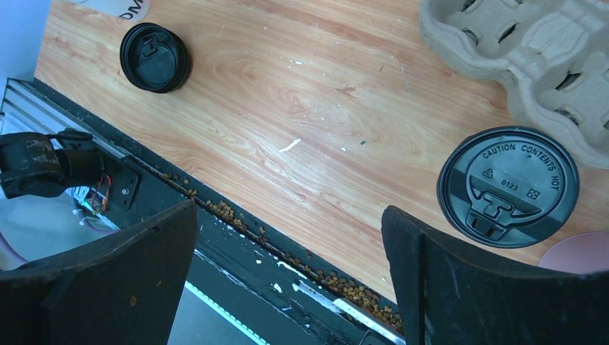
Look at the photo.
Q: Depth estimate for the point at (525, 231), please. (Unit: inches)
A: I'd estimate 8.3 inches.
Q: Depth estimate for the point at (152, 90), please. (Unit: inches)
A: I'd estimate 17.4 inches.
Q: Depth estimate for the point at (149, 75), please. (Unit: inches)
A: I'd estimate 17.5 inches.
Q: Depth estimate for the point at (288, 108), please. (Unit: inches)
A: I'd estimate 15.9 inches.
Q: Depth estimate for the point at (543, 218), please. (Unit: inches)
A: I'd estimate 8.2 inches.
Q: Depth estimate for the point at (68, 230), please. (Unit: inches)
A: I'd estimate 22.9 inches.
